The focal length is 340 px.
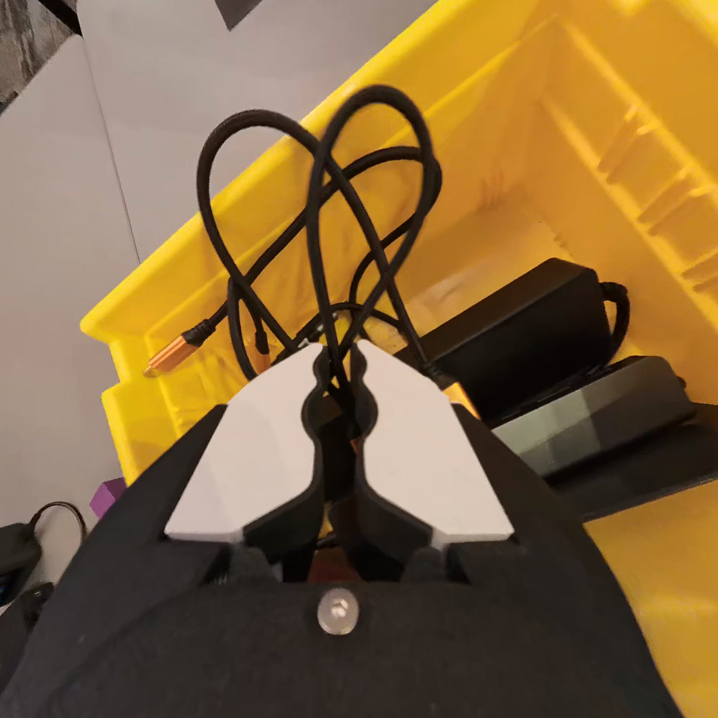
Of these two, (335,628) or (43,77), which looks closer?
(335,628)

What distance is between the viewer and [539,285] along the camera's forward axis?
139 mm

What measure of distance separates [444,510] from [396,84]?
0.12m

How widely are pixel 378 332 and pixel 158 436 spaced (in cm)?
12.5

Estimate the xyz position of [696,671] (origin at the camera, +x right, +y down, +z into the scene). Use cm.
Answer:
(13.8, 12.9, 14.3)

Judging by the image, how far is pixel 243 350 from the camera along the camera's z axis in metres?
0.14

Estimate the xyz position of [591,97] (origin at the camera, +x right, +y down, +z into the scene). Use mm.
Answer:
(74, -83, 118)

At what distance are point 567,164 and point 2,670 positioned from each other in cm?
55.1

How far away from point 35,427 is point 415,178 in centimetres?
41.8

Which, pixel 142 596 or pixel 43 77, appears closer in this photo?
pixel 142 596

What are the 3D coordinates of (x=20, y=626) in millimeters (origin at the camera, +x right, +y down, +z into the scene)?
(-297, 235, 272)

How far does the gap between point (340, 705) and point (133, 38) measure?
1.534ft

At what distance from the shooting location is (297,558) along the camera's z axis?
127 millimetres

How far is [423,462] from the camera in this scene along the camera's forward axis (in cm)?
7.7

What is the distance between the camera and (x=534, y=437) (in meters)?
0.13

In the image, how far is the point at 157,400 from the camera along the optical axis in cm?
15.1

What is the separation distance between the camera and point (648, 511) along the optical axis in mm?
153

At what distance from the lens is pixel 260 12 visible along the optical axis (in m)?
0.26

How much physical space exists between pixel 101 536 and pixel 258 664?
3.9 cm

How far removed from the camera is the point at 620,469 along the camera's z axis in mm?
113
